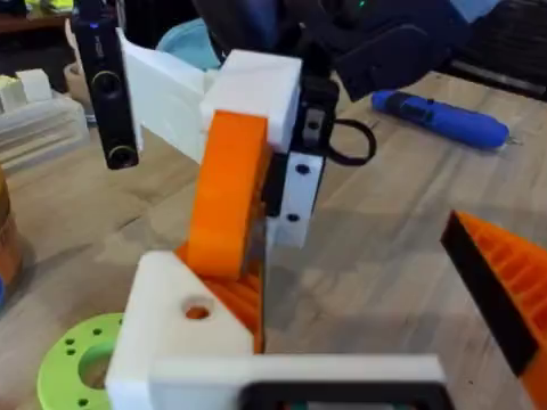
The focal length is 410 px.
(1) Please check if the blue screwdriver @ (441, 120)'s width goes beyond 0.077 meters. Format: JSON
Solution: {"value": false}
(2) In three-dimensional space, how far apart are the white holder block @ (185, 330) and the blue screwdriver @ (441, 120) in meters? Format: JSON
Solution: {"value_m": 0.585}
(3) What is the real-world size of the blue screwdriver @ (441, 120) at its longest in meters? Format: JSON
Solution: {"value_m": 0.205}
